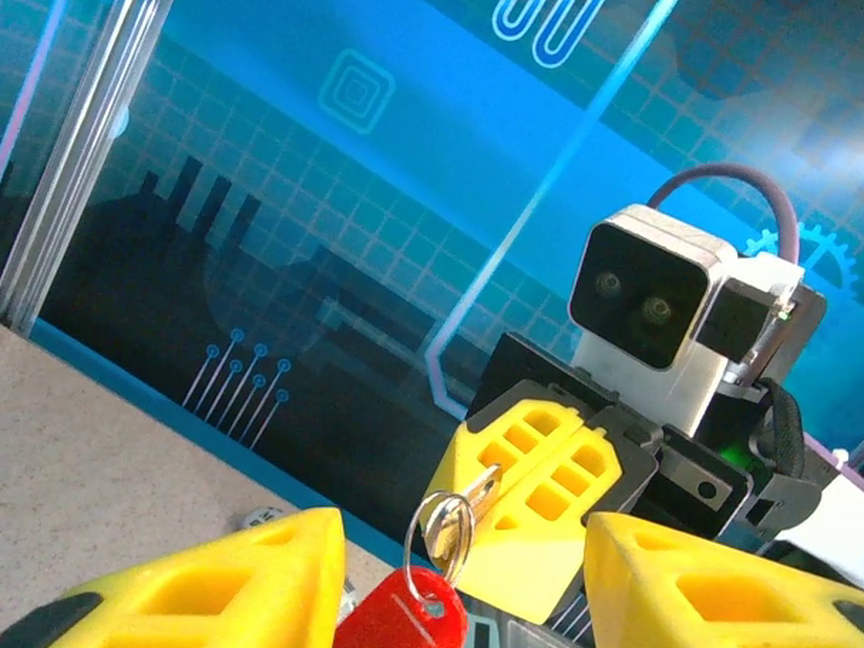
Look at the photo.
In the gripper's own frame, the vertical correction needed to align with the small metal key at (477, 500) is 0.031 m down.
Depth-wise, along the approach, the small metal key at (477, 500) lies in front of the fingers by 0.042 m.
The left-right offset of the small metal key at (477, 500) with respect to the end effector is 0.004 m right.
